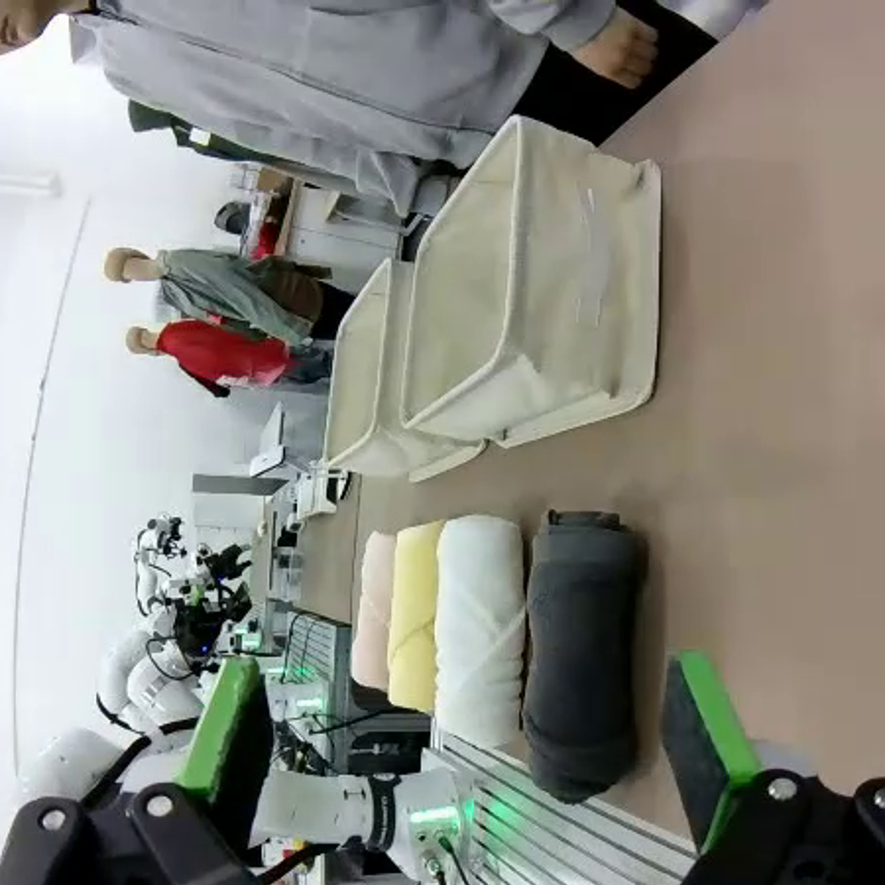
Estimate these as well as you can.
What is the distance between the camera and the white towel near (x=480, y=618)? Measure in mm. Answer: 646 mm.
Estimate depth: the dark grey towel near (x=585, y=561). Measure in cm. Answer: 49.4 cm.
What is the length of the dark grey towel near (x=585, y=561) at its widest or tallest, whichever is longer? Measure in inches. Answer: 8.2 in.
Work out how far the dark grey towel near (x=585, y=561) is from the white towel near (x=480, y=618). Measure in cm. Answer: 18.1 cm.
